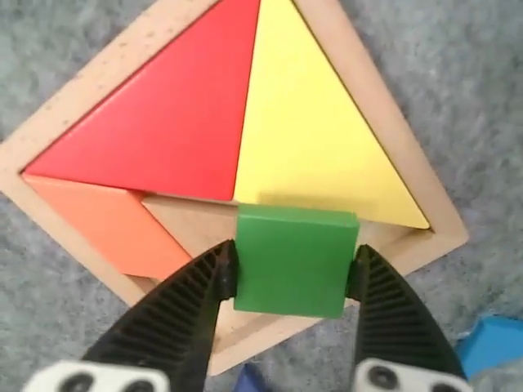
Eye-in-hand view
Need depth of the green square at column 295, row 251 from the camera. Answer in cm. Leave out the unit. 12
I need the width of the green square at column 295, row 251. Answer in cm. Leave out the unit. 4
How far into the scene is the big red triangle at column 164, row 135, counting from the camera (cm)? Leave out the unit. 13
